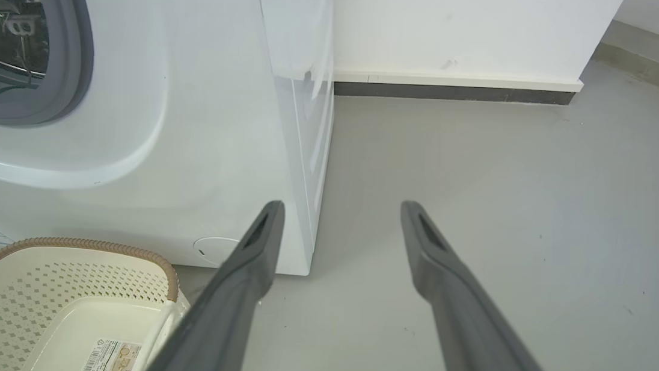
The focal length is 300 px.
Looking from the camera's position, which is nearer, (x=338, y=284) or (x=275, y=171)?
(x=275, y=171)

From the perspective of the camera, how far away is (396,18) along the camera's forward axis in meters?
0.74

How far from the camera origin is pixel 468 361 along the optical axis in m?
0.06

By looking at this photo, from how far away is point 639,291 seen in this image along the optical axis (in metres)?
0.48

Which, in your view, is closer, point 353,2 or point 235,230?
point 235,230

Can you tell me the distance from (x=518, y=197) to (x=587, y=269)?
18.4 cm

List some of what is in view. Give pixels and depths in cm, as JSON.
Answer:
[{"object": "basket", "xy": [74, 326], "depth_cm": 47.1}, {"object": "dark skirting strip", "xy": [453, 94], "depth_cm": 85.8}]

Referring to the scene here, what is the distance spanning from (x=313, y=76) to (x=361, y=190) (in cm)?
30.4

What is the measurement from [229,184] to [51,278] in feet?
1.26

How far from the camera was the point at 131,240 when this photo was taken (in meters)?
0.45

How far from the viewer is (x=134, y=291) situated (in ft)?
1.53

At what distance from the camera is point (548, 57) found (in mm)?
754

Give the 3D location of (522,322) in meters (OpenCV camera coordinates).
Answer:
(0.312, 0.222, 0.456)

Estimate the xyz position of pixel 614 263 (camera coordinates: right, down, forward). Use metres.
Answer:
(0.535, 0.146, 0.515)

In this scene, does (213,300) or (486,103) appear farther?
(486,103)

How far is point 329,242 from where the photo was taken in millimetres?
571

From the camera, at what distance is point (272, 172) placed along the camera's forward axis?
0.996 feet

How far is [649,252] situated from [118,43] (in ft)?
2.87
